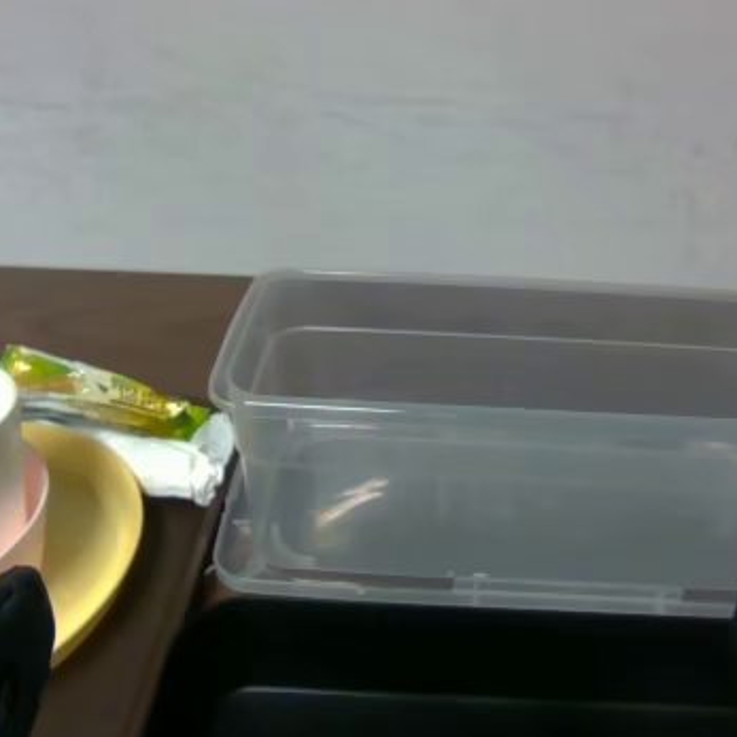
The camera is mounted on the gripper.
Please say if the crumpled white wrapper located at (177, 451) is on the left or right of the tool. left
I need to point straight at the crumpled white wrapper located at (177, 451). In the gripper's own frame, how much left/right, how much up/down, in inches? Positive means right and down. (-4.1, 4.1)
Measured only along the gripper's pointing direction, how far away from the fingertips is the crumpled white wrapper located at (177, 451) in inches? 8.9
